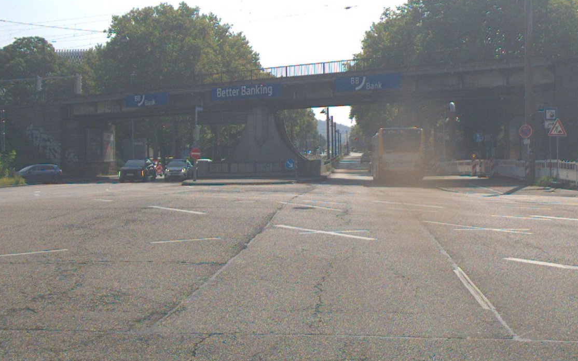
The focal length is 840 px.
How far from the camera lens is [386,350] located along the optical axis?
6541 mm

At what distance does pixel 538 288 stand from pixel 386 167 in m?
36.7

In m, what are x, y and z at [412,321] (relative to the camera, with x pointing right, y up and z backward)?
(1.14, -1.24, -7.73)

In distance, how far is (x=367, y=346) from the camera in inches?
267

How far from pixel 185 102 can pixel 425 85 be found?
21380 mm

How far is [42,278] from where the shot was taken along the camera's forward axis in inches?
412

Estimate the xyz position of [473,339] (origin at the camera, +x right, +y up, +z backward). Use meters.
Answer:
(1.56, -1.28, -7.07)

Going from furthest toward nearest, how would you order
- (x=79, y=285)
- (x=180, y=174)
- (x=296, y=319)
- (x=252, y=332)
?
1. (x=180, y=174)
2. (x=79, y=285)
3. (x=296, y=319)
4. (x=252, y=332)

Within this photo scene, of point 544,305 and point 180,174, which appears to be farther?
point 180,174

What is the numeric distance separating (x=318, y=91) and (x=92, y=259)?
45668 millimetres

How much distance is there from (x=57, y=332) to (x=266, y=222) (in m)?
9.80

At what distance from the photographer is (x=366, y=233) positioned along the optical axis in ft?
50.2

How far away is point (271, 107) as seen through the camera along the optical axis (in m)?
64.4

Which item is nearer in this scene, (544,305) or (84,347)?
(84,347)

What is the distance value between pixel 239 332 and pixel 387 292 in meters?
2.37

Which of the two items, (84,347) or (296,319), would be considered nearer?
(84,347)

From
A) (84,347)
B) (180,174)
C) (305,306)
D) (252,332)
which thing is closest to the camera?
(84,347)

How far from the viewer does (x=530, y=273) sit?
10624mm

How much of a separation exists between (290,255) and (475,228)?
534cm

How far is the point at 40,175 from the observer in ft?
204

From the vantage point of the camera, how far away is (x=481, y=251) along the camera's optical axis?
12750 millimetres

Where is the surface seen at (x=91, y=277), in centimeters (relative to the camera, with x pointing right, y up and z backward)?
(-240, -112, -1035)

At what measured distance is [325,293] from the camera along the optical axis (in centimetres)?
923
